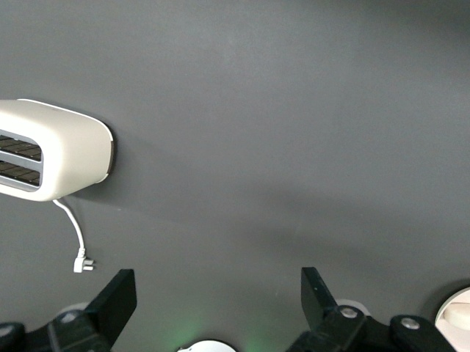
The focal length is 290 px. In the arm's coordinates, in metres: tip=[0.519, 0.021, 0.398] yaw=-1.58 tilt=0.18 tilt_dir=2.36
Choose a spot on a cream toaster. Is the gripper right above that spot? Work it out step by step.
Cream toaster: pixel (52, 151)
Where the gripper would land: (258, 165)
Error right in the picture ≈ -0.298 m
Error up in the picture ≈ 0.050 m
Picture right, in the arm's axes = (cos(yaw), sin(yaw)) = (cos(-1.58), sin(-1.58)) = (-0.009, -1.000)
Picture up, in the arm's axes = (-sin(yaw), cos(yaw)) = (1.000, -0.009)
Move = error right × picture right + error up × picture up = -0.298 × (-0.009, -1.000) + 0.050 × (1.000, -0.009) = (0.053, 0.298) m
Target = tip + move = (0.519, 0.021) + (0.053, 0.298) = (0.572, 0.319) m
Length of the move = √(0.053² + 0.298²) = 0.303 m
Lined up (within 0.02 m)? 0.303 ≥ 0.02, so no
